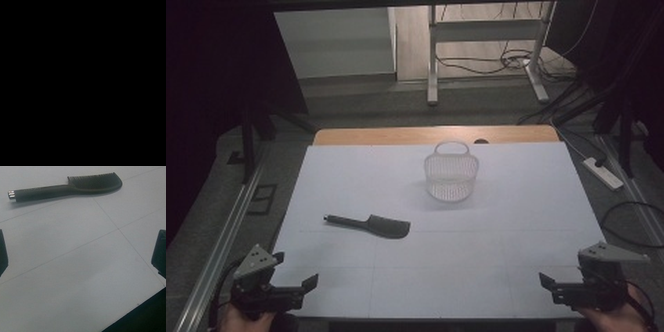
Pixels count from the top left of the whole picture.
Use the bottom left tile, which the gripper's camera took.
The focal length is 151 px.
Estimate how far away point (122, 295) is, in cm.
19.7
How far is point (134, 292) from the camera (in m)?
0.200
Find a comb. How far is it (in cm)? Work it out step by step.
Pixel: (68, 186)
Edge pixels: (8, 192), (121, 181)
Size in pixels = √((121 − 8)² + (192 − 181)²) = 114 px
Actual size ≈ 21.2 cm
Depth = focal length × actual size / size in pixels = 151 × 21.2 / 114 = 28.1 cm
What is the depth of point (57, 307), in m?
0.182
